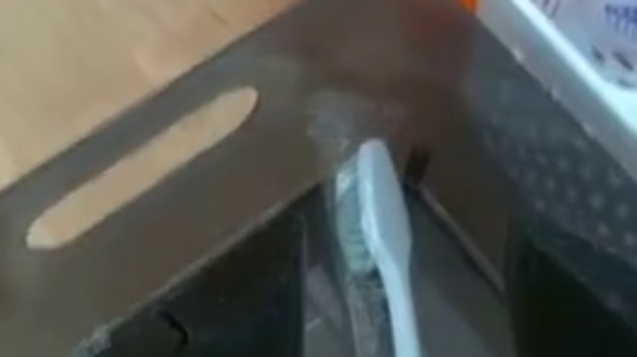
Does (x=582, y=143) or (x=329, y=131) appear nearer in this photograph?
(x=582, y=143)

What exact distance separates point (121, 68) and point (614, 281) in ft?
0.644

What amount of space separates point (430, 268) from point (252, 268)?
137 millimetres

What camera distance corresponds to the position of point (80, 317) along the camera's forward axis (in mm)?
202

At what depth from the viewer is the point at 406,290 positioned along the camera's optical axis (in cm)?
18.9

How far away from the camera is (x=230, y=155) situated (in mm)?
183

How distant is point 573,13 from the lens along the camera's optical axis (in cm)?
22.1

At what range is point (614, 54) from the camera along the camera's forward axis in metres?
0.224

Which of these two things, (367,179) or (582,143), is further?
(367,179)

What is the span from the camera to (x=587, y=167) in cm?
15.2

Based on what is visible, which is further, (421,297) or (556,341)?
(421,297)

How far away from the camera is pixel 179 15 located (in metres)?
0.255

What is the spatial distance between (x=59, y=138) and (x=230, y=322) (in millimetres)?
183

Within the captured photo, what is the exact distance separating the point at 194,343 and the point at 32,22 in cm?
21.4

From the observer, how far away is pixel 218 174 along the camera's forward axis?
0.187m

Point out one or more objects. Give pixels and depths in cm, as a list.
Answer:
- wrapped green-and-white toothbrush (375, 264): 18.7 cm

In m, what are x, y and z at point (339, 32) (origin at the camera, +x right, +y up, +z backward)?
(0.004, 0.031, -0.166)

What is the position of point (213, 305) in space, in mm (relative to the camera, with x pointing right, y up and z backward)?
(-10, -12, -77)
